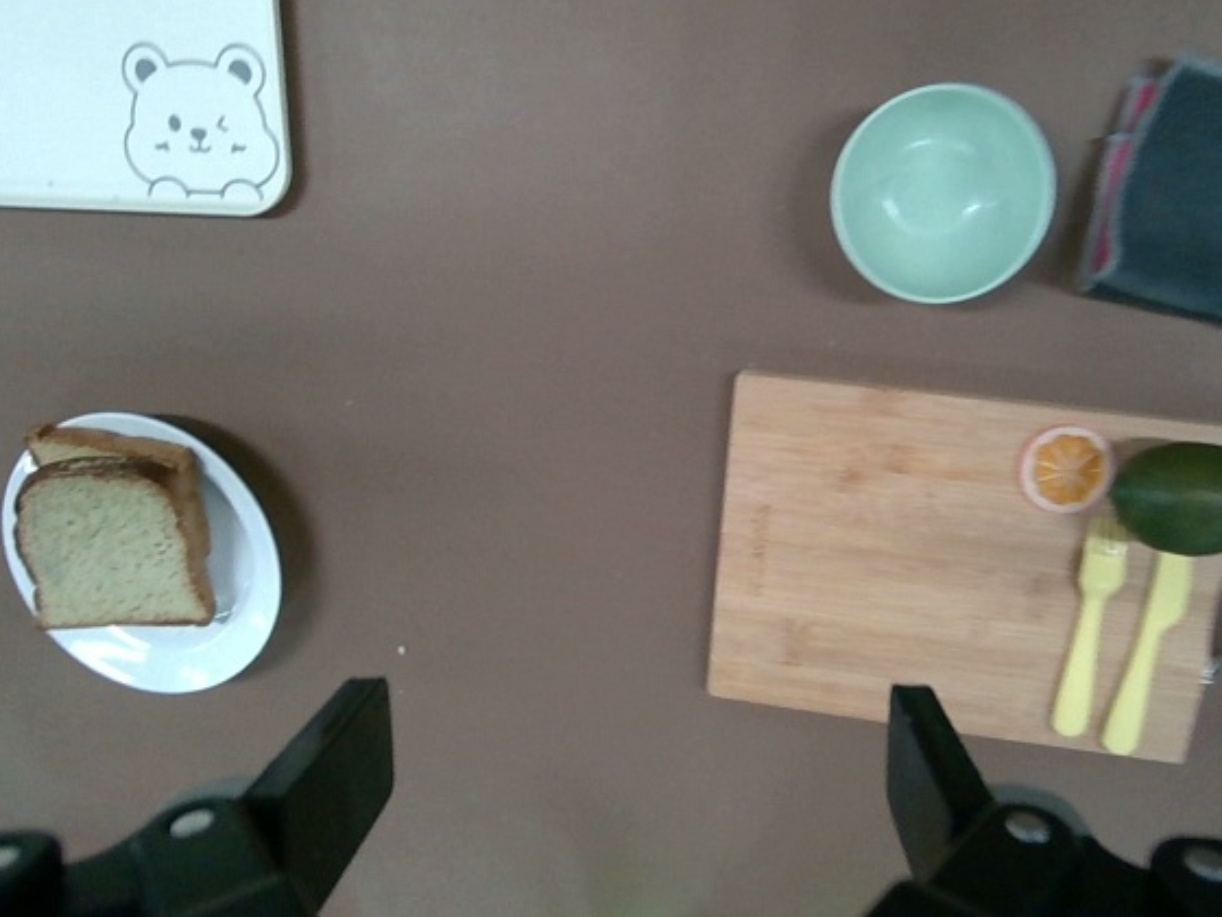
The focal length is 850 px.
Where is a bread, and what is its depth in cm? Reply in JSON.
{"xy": [110, 511], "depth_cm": 58.0}
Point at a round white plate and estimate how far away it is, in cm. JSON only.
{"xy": [171, 660], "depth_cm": 66.1}
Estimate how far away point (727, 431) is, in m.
0.576
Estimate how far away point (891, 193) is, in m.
0.514
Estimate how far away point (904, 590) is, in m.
0.571
